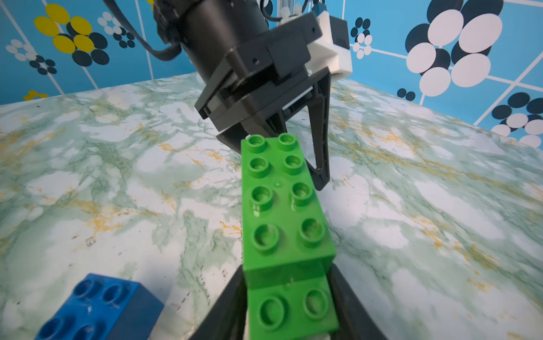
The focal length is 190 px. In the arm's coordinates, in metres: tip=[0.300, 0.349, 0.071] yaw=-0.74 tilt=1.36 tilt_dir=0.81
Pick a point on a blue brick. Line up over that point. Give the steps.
Blue brick: at (97, 306)
Going straight down, the gripper lands at: (283, 274)
Gap right in the image: about -0.093 m
Gap up in the image: about -0.009 m
Image right, in the arm's axes = (cos(yaw), sin(yaw)) = (cos(-0.74), sin(-0.74)) = (0.738, -0.674)
Image up, in the arm's axes = (-sin(yaw), cos(yaw)) = (0.674, 0.738)
Move = gap right * image right + gap up * image up = -0.093 * (0.738, -0.674) + (-0.009) * (0.674, 0.738) = (-0.075, 0.056) m
Target = tip + move = (0.300, 0.349) + (-0.075, 0.056) = (0.225, 0.405) m
Length of the move = sqrt((-0.075)^2 + 0.056^2) = 0.094 m
Already lined up (within 0.02 m)? 0.094 >= 0.02, so no
